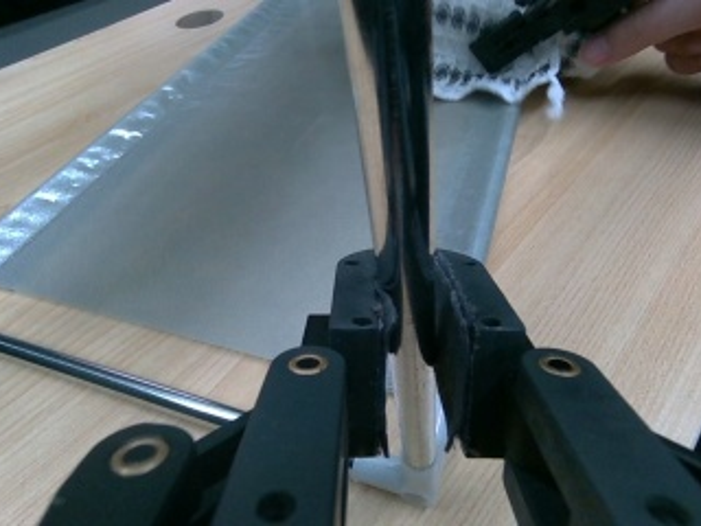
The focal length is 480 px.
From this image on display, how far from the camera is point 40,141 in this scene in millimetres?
357

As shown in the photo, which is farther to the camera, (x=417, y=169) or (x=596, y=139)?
(x=596, y=139)

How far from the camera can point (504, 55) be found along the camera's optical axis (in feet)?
0.96

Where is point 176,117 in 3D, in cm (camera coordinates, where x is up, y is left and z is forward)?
(10.8, 12.9, 35.4)

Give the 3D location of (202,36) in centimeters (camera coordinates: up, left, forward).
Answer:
(22.1, 14.4, 46.4)

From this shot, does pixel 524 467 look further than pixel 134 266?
No

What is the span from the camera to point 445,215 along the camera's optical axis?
0.811 ft

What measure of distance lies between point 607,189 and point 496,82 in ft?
0.36

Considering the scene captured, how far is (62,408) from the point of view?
0.20 meters

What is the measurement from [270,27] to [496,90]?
0.25 m

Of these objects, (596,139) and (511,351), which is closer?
(511,351)

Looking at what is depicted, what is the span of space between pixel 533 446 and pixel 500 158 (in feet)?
0.76

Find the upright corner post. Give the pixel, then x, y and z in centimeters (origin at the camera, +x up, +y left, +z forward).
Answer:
(419, 404), at (-3.2, -1.6, 10.7)

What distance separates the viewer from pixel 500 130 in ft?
0.97

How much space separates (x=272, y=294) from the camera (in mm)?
225

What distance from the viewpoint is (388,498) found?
0.16 metres

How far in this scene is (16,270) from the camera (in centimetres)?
25.8

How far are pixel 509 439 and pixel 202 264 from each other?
0.20m
